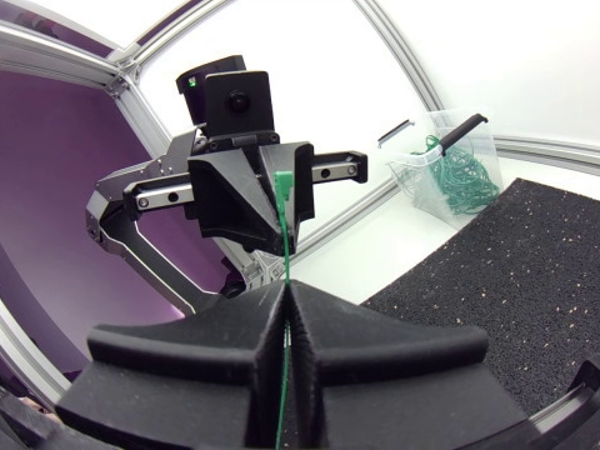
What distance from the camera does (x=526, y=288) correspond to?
27.2 cm

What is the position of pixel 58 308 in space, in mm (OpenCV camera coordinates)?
(-1218, 446, 1007)

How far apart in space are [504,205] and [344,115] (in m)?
0.506

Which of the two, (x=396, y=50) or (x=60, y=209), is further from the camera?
(x=60, y=209)

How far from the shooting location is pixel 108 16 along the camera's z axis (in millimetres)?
401

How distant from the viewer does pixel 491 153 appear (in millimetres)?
424

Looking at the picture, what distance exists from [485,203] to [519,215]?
9.1cm

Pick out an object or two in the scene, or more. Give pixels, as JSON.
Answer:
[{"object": "transparent bin", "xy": [453, 169]}]

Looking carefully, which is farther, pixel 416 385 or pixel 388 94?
pixel 388 94

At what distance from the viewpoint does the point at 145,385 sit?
3.3 centimetres

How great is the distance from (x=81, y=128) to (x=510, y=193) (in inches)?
114.38

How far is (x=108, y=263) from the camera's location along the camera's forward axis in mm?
1566

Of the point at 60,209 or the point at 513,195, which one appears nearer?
the point at 513,195

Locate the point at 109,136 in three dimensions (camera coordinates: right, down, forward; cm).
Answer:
(-189.0, -85.6, 226.2)

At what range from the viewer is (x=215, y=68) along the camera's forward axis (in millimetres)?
196

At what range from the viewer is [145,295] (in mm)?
1758

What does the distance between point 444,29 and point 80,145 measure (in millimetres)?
2573

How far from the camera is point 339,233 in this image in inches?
32.06
